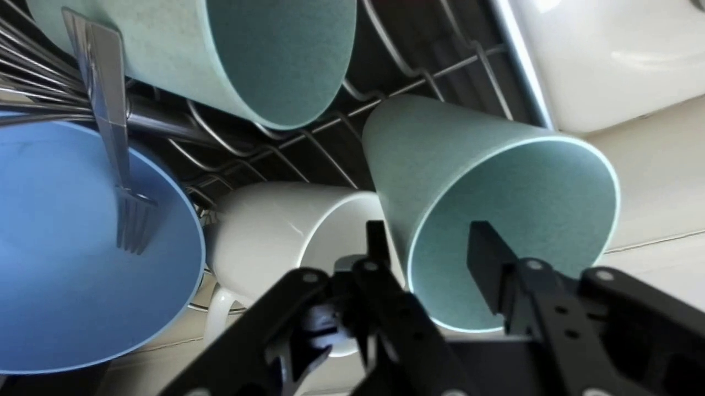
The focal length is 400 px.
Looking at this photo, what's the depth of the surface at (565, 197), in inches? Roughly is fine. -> 7 inches, roughly.
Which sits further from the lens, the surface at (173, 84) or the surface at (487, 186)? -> Looks like the surface at (487, 186).
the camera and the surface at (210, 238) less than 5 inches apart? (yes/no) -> no
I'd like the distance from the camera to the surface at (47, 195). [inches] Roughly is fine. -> I'd estimate 10 inches.
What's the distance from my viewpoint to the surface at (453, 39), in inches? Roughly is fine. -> Roughly 9 inches from the viewpoint.
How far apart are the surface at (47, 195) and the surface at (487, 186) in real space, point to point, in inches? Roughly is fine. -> Somewhere around 11 inches.
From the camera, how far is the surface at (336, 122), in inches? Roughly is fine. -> About 10 inches from the camera.
